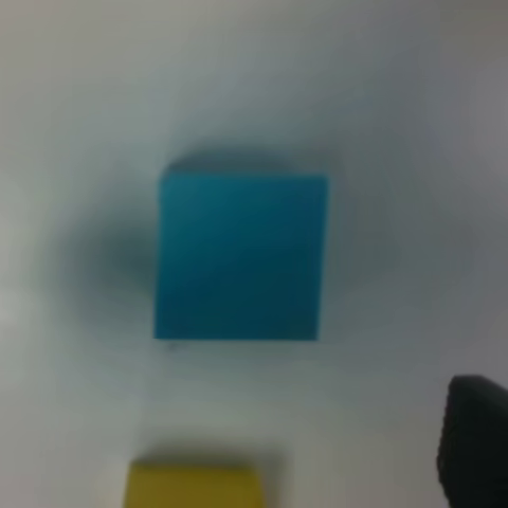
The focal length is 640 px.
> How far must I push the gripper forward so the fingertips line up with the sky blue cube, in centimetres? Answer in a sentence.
The remaining forward travel before the fingers are even with the sky blue cube is 3.9 cm.
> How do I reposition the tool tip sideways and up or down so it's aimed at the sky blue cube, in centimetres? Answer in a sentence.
Aligning the claw with the sky blue cube in the gripper frame takes 1.5 cm right and 2.1 cm up.
